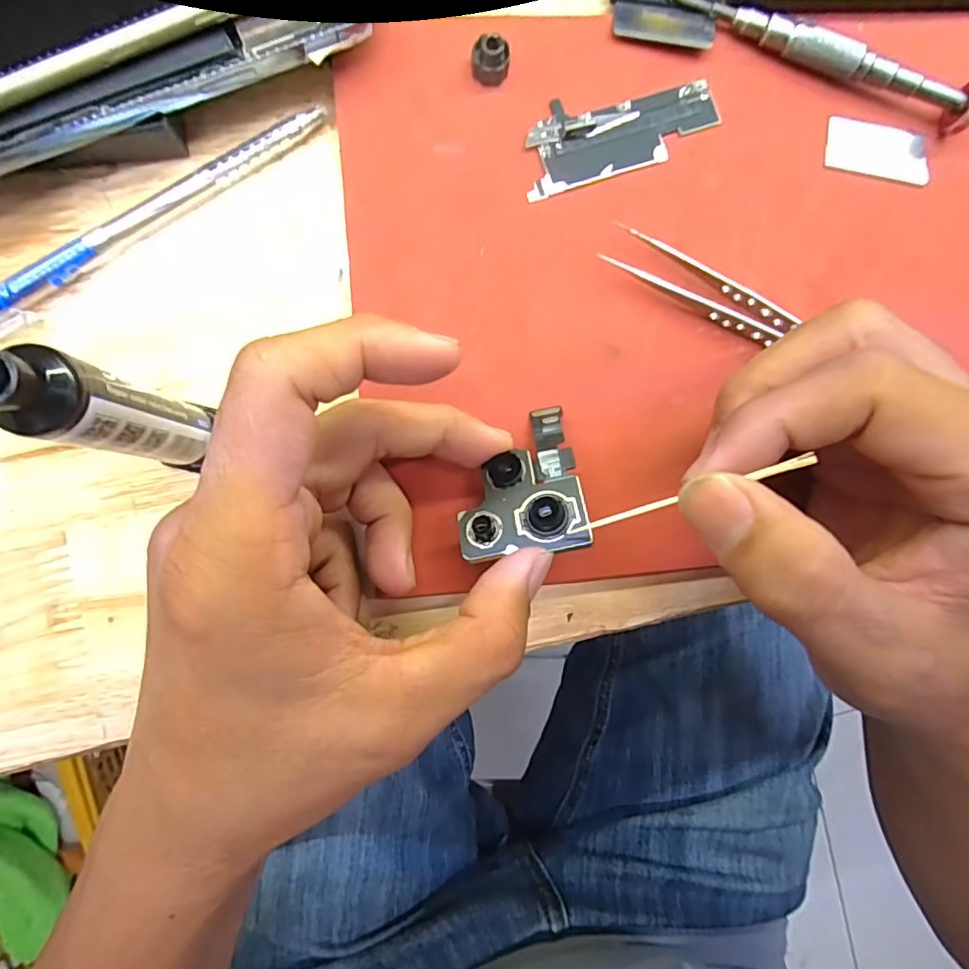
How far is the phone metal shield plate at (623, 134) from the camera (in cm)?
18.8
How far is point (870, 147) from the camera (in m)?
0.198
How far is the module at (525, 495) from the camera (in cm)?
17.1
